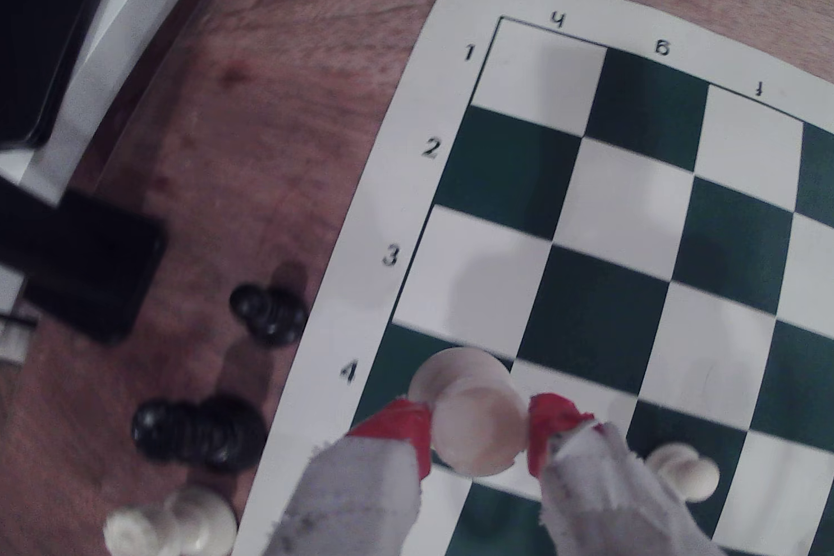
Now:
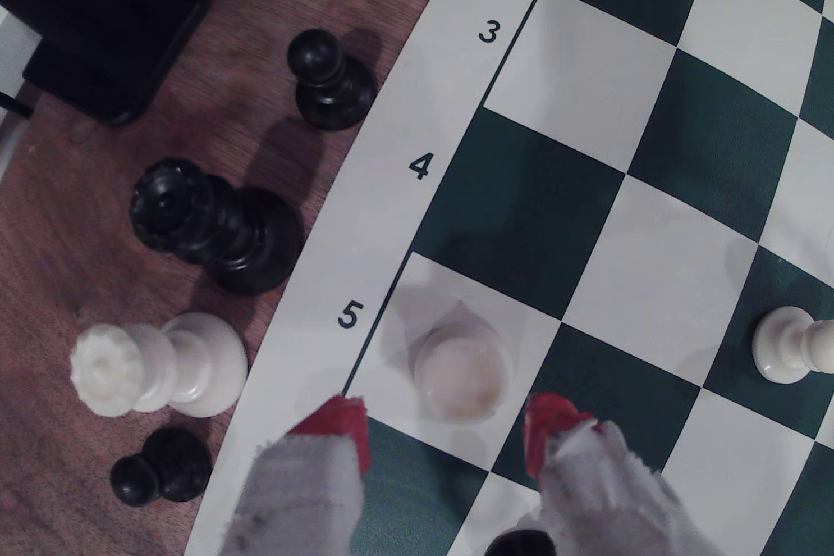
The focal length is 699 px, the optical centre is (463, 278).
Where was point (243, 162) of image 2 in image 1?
[213, 373]
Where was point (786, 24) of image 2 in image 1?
[656, 192]
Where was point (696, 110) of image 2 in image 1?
[571, 294]
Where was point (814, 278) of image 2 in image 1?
[690, 417]
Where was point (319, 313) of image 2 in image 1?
[284, 487]
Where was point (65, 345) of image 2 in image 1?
[93, 510]
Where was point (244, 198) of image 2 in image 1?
[216, 405]
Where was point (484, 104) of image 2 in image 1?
[393, 315]
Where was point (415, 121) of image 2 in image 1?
[340, 334]
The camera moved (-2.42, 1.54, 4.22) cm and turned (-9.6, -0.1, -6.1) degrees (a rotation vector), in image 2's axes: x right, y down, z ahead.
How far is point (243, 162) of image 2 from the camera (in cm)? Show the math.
Match in image 1: (213, 373)
Lens distortion: too large to triangulate
Estimated depth ≈ 15.7 cm
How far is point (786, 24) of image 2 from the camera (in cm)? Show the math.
Match in image 1: (656, 192)
Lens distortion: too large to triangulate
Estimated depth ≈ 15.9 cm
